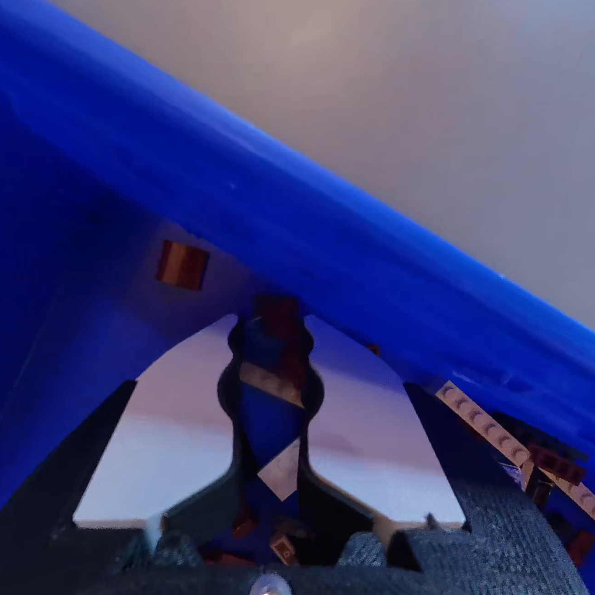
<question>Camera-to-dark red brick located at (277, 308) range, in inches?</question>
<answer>5.8 inches.</answer>
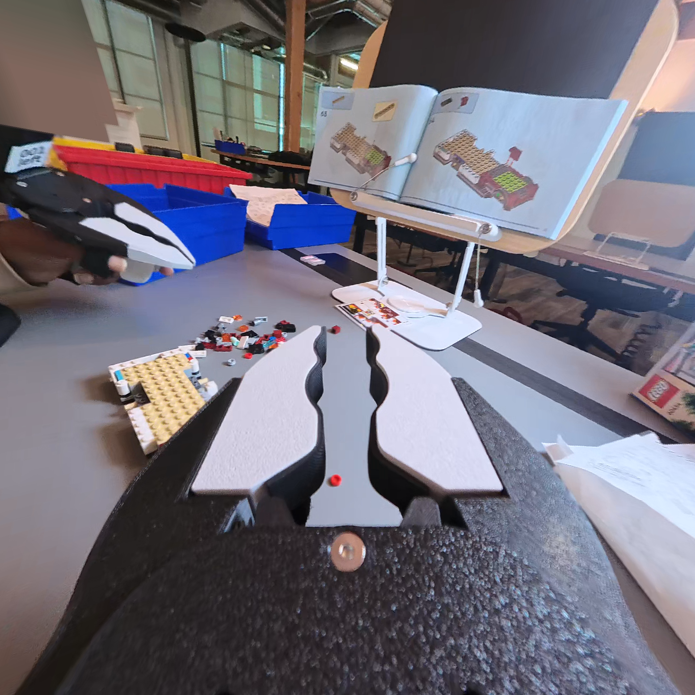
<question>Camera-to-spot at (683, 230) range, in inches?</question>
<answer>44.9 inches.</answer>
